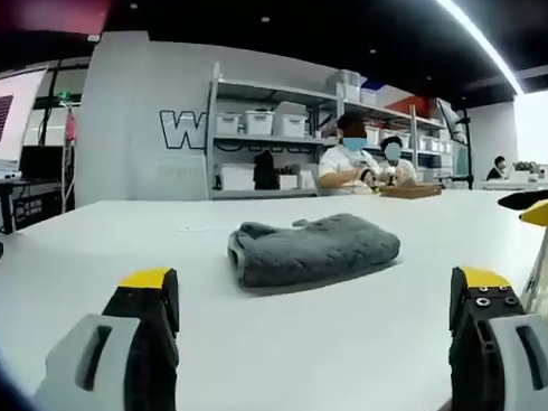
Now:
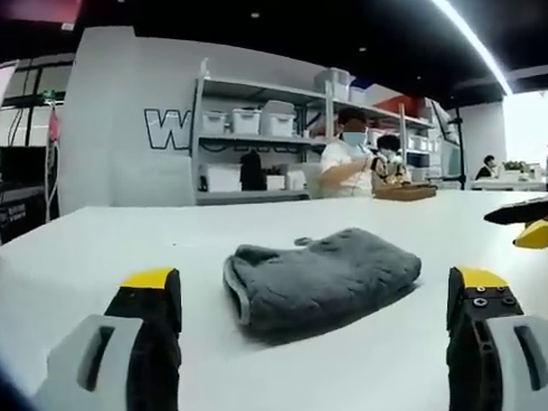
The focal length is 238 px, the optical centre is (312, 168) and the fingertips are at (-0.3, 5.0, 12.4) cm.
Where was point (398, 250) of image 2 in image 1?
[378, 229]
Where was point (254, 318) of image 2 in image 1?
[247, 270]
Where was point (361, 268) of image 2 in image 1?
[342, 241]
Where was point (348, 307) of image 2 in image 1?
[328, 270]
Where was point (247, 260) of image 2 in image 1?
[249, 234]
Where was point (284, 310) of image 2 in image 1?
[273, 266]
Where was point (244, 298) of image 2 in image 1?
[241, 255]
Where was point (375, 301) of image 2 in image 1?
[352, 268]
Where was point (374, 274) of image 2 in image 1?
[352, 246]
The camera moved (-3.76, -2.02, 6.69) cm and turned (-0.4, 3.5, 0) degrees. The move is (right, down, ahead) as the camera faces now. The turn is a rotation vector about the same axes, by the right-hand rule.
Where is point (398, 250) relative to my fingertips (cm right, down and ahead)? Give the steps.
In image 1: (378, 229)
Lens distortion: too large to triangulate
Estimated depth ≈ 32.3 cm
Right of the camera ≈ 12.9 cm
Down from the camera ≈ 12.2 cm
Offset = (right, down, depth) - fingertips = (12.9, 12.2, 32.3) - (-0.3, 5.0, 12.4) = (13.2, 7.2, 19.9) cm
Between the fingers? no
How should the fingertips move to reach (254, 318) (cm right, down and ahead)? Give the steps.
In image 1: (247, 270)
Lens distortion: too large to triangulate
Estimated depth ≈ 18.7 cm
Right of the camera ≈ -5.4 cm
Down from the camera ≈ 14.2 cm
Offset = (right, down, depth) - fingertips = (-5.4, 14.2, 18.7) - (-0.3, 5.0, 12.4) = (-5.1, 9.2, 6.3) cm
Between the fingers? no
